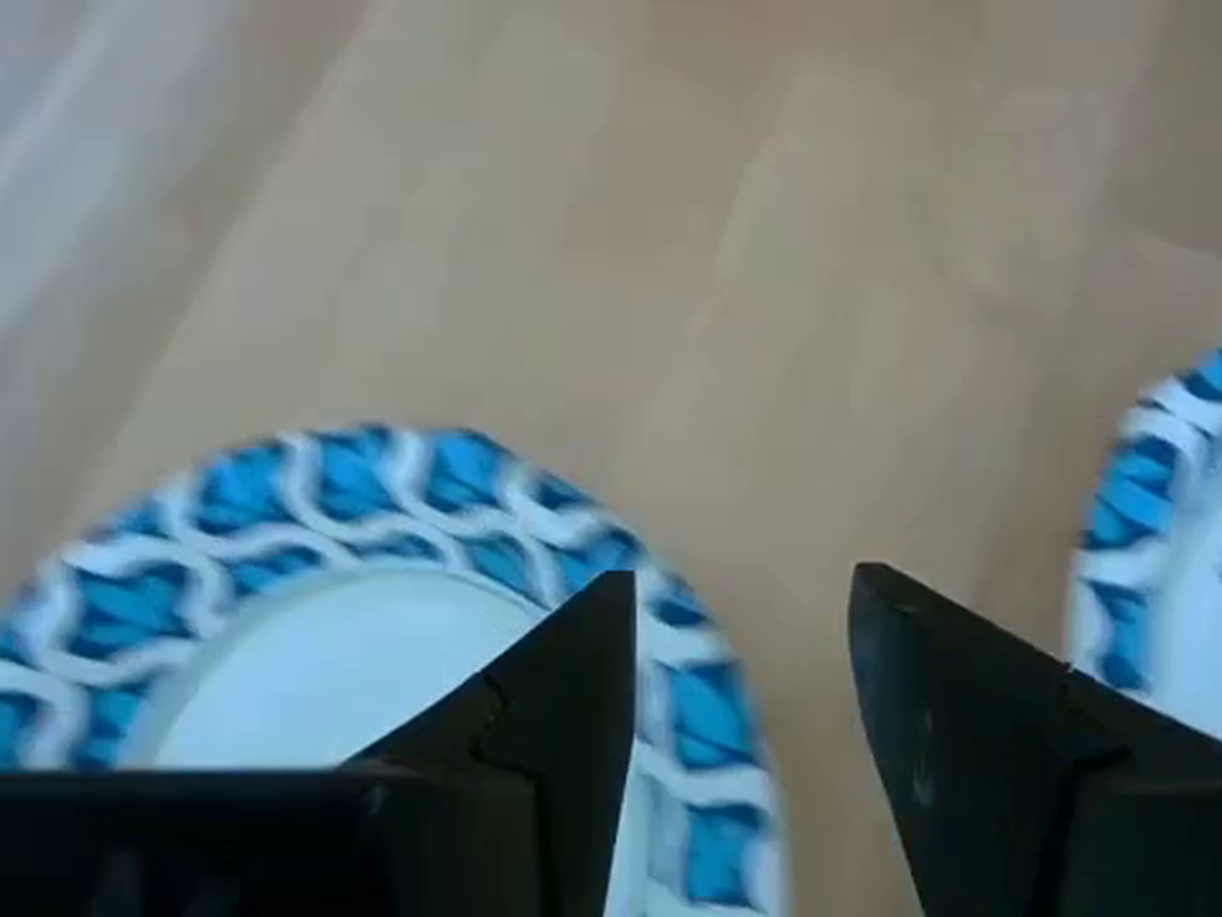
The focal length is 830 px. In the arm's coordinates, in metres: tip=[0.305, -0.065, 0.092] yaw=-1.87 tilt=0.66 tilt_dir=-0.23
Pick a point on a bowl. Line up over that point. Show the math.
Bowl: at (342, 602)
Spot straight below the gripper: (722, 647)
Offset right in the picture ≈ -0.089 m
Offset up in the picture ≈ 0.014 m
Picture right, in the arm's axes = (cos(yaw), sin(yaw)) = (cos(-1.87), sin(-1.87)) = (-0.295, -0.956)
Picture up, in the arm's axes = (-sin(yaw), cos(yaw)) = (0.956, -0.295)
Move = offset right * picture right + offset up * picture up = -0.089 * (-0.295, -0.956) + 0.014 * (0.956, -0.295) = (0.040, 0.081) m
New position = tip + move = (0.305, -0.065) + (0.040, 0.081) = (0.345, 0.016) m
Length of the move = sqrt(0.040^2 + 0.081^2) = 0.090 m
Lined up before moving (within 0.02 m)? 0.090 >= 0.02, so no
